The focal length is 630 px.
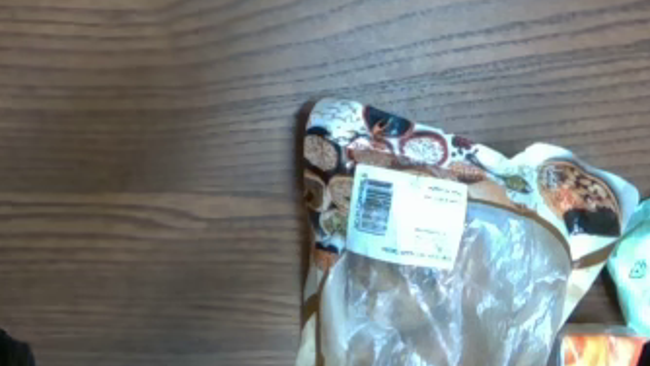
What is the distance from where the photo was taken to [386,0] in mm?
308

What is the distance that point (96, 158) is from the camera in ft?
0.99

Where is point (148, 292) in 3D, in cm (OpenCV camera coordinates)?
(-8.6, 5.3, 31.2)

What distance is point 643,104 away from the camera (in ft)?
1.07

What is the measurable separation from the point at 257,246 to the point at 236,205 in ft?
0.07

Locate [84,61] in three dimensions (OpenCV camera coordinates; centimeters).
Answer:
(-11.4, -5.8, 29.7)

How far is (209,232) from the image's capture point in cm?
31.2

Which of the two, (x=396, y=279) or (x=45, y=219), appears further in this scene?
(x=45, y=219)

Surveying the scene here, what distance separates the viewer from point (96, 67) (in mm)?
298

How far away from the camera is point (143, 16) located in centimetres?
29.8

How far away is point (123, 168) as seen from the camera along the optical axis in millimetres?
304

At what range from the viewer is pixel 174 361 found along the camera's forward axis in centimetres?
31.7

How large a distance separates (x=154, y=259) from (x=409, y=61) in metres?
0.16

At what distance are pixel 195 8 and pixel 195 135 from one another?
6.1cm

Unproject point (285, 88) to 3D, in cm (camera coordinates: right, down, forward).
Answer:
(-2.0, -4.6, 30.8)

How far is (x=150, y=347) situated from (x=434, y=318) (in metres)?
0.14

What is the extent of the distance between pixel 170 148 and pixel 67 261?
0.241 ft

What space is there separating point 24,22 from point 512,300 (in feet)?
0.84

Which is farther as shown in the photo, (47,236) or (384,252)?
(47,236)

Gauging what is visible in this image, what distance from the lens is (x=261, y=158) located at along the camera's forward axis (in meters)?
0.31

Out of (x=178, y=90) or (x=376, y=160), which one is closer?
(x=376, y=160)
